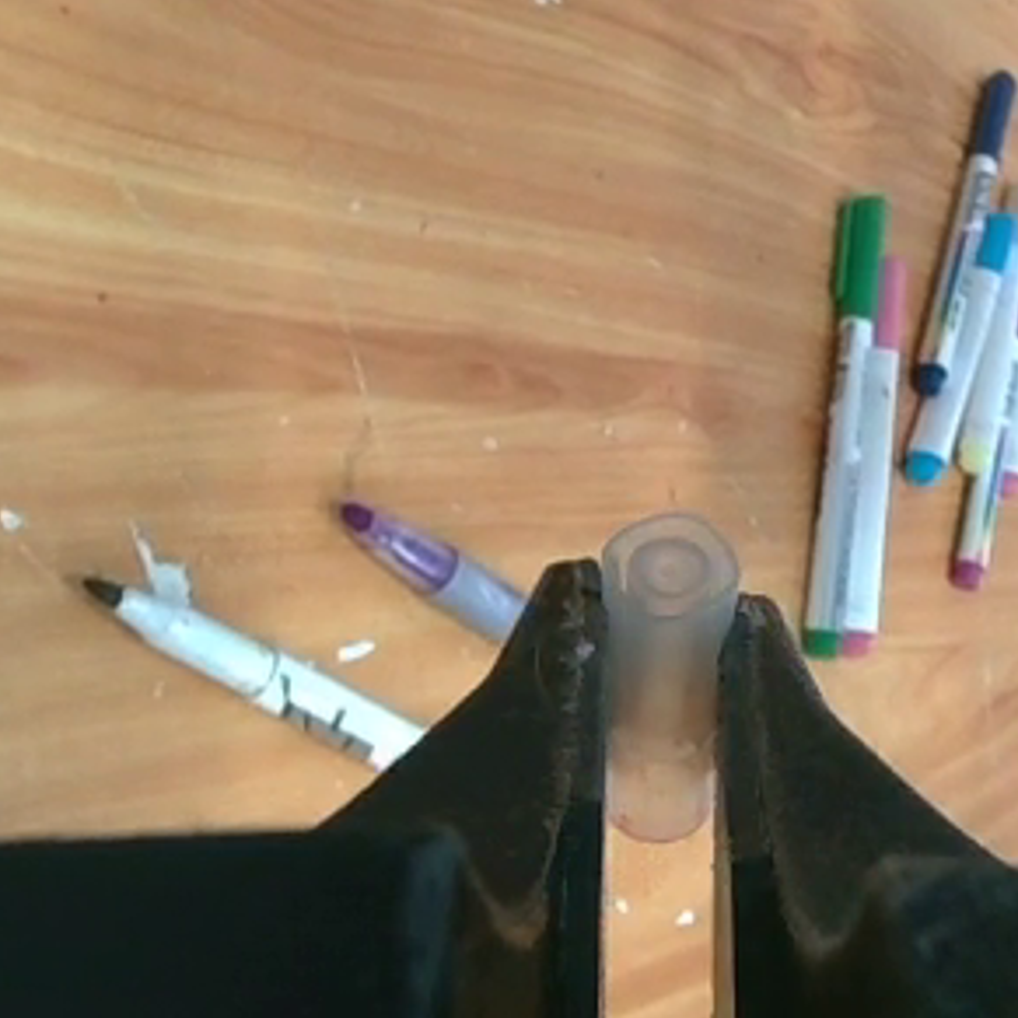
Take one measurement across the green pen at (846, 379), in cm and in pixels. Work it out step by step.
Actual span ≈ 13.7 cm
Endpoints: (821, 656), (864, 197)
Span in pixels = √((864 - 821)² + (656 - 197)²) = 461 px
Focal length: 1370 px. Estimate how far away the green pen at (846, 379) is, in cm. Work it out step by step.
Depth = focal length · actual span / span in pixels = 1370 · 13.7 / 461 = 40.7 cm
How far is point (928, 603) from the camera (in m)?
0.451
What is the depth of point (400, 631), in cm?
26.2
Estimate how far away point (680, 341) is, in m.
0.344
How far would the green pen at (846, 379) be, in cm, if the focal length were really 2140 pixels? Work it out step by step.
Depth = focal length · actual span / span in pixels = 2140 · 13.7 / 461 = 63.6 cm
